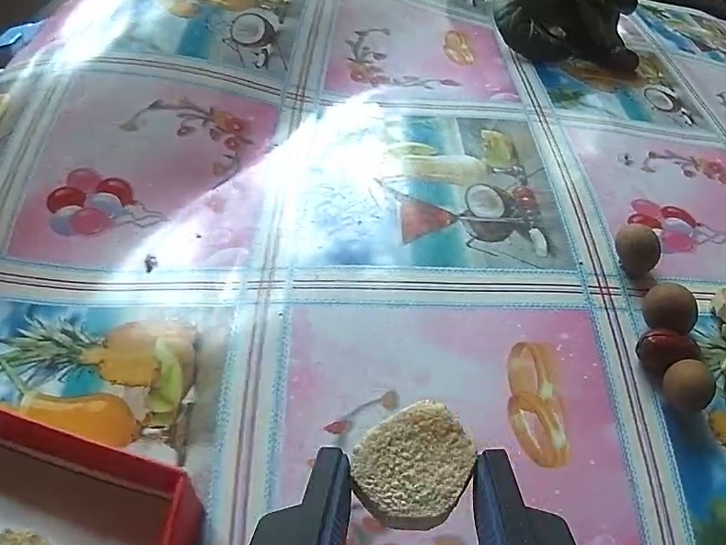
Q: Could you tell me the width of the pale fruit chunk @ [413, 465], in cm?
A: 2.6cm
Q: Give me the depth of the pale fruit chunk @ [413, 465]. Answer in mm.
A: 114mm
